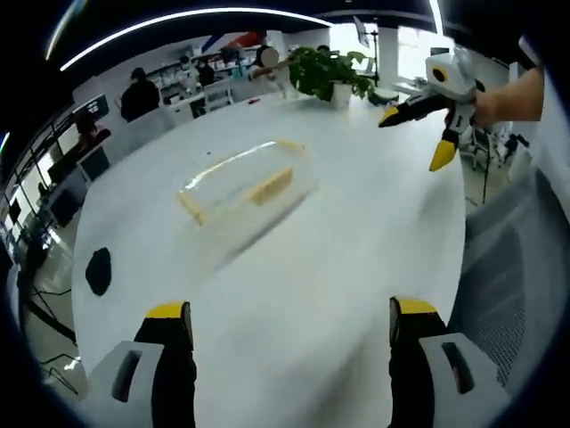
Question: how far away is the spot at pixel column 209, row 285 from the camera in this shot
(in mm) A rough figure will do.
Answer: Maybe 199 millimetres.

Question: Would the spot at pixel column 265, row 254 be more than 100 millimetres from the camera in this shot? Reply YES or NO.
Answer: YES

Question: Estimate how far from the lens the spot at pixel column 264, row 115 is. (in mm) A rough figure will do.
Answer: 679 millimetres.

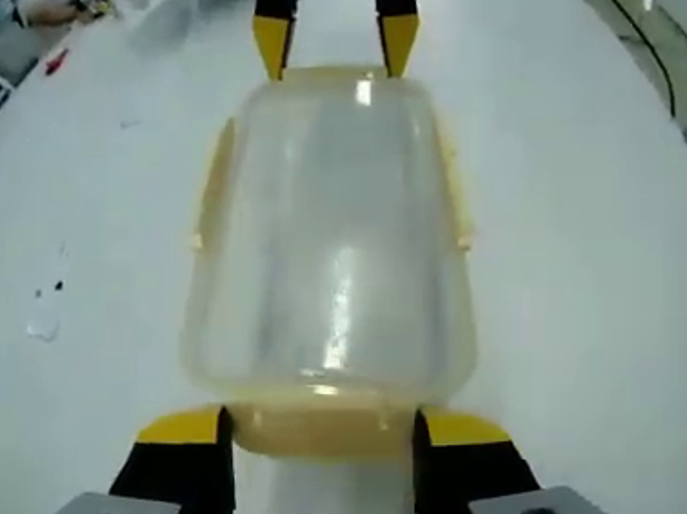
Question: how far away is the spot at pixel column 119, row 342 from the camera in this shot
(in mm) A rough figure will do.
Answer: Maybe 247 millimetres.

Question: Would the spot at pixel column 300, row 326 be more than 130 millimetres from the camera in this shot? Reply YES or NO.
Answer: YES

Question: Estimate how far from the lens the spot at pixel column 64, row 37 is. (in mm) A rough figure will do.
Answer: 732 millimetres.

